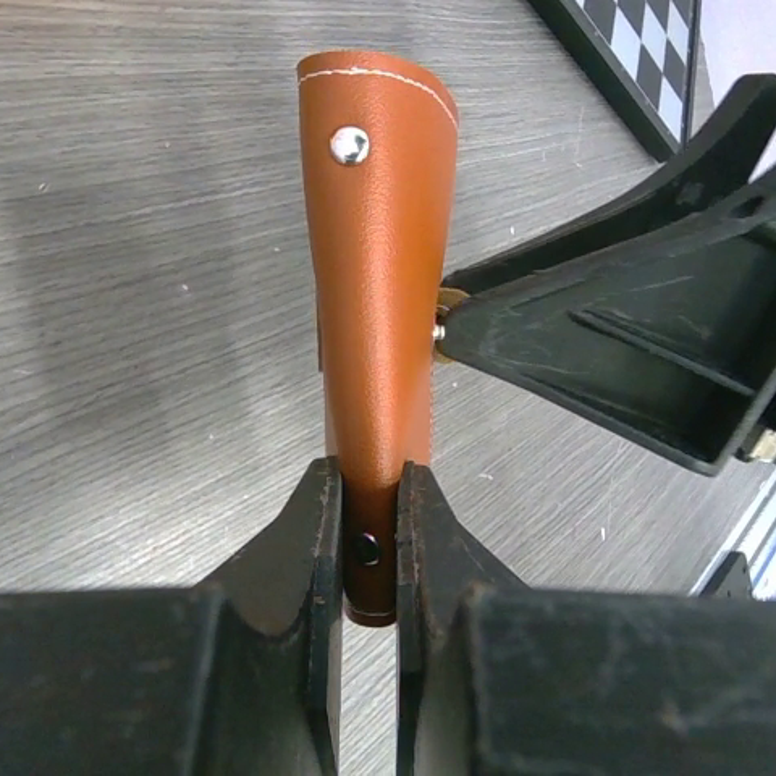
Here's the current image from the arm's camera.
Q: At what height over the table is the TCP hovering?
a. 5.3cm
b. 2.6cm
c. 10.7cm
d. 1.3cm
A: c
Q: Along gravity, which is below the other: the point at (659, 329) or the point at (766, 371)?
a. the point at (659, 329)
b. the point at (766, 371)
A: a
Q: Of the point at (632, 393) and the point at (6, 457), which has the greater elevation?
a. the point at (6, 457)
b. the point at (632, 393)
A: b
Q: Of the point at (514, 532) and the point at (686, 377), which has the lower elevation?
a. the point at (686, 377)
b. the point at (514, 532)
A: b
